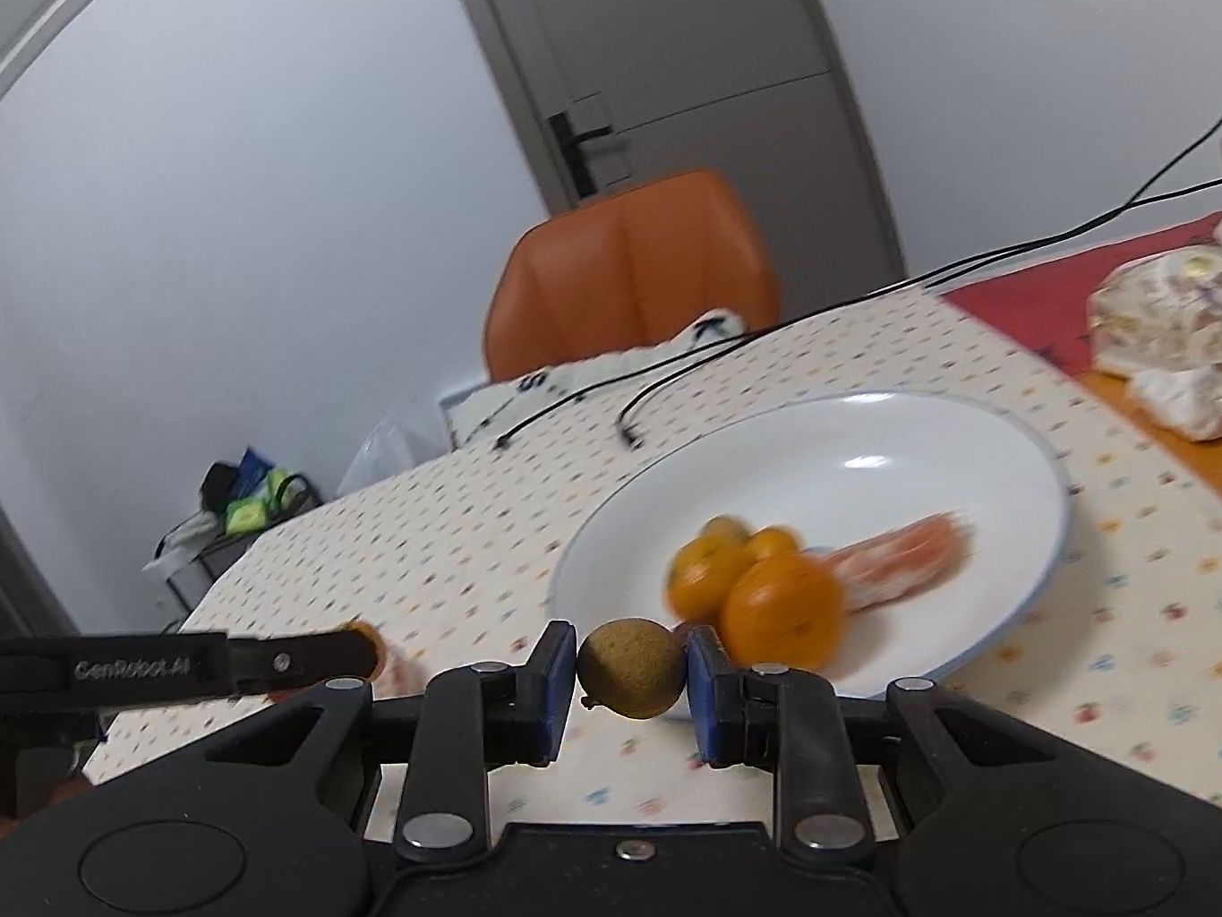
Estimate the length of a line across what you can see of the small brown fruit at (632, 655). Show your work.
Real span ~ 2.0 cm
Opposite edges: (632, 618), (632, 718)
Span in pixels = 718 - 618 = 100 px
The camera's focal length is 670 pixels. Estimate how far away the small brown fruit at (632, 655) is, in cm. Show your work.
Depth = focal length * real span / span in pixels = 670 * 2.0 / 100 = 13.4 cm
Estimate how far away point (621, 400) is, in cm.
56.8
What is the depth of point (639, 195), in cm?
95.0
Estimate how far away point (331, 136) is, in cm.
149.7
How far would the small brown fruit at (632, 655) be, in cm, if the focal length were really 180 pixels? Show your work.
Depth = focal length * real span / span in pixels = 180 * 2.0 / 100 = 3.6 cm
